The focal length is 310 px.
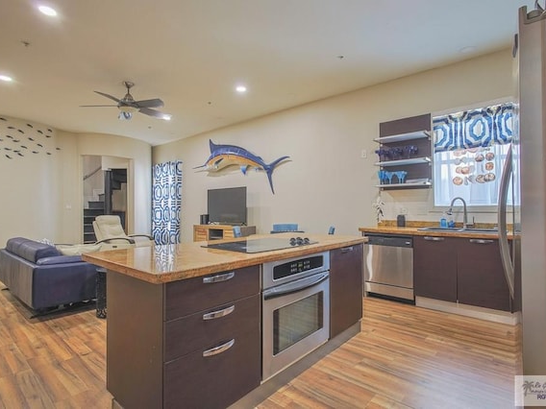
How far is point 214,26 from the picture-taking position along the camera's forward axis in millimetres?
3066

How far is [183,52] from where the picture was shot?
141 inches

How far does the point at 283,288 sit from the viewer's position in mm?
1881

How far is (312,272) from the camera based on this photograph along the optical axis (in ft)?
7.01

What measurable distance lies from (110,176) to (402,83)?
8.81 metres

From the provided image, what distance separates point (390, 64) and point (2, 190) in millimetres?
7281

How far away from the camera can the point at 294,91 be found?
15.5 ft

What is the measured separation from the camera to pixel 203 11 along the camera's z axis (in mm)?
2825

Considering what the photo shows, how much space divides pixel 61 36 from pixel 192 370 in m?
3.56

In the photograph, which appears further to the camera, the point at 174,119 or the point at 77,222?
the point at 77,222

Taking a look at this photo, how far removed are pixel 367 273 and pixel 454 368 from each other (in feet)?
5.72

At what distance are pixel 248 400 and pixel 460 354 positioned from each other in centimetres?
173

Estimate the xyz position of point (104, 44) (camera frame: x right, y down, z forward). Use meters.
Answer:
(-1.82, -1.73, 3.39)

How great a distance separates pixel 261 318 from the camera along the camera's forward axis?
1.74 metres

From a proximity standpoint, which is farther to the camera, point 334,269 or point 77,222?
point 77,222

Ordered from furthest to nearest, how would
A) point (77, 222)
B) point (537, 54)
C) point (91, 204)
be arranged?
point (91, 204), point (77, 222), point (537, 54)

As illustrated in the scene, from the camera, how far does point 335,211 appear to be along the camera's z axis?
488cm

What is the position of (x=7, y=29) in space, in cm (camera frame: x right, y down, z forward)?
(-261, -172, 310)

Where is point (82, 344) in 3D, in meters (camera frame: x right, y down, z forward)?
(-1.61, 1.18, 2.66)

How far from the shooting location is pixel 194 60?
3.76m

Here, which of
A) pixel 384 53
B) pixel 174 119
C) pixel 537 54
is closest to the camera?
pixel 537 54

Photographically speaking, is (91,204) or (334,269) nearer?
(334,269)

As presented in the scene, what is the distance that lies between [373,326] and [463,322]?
0.95 m
